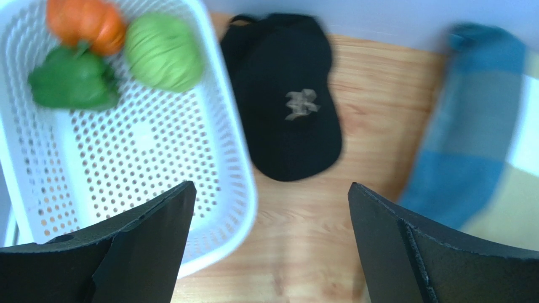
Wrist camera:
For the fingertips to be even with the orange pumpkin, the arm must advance 21.3 centimeters.
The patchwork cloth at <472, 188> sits 34.1 centimeters from the gripper's fingertips.
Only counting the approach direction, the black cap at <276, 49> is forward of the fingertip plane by 24.9 centimeters.
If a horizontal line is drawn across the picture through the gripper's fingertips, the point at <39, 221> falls below it.
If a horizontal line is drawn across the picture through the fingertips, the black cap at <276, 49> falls above it.
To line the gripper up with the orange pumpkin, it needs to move 20.5 centimeters to the left.
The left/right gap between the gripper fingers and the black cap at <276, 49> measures 0.2 centimeters to the right.
